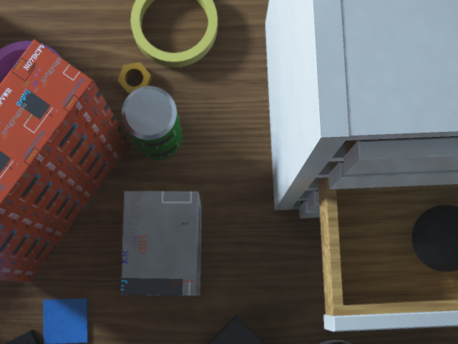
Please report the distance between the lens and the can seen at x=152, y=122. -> 33.6 inches.
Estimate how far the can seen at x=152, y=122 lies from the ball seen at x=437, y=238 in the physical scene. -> 11.5 inches.
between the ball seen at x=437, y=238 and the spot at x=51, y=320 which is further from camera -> The spot at x=51, y=320.
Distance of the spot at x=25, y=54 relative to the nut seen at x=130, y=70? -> 11.5 inches.
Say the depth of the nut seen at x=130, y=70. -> 38.8 inches.
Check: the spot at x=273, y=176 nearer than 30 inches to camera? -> No.
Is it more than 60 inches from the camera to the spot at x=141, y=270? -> No.
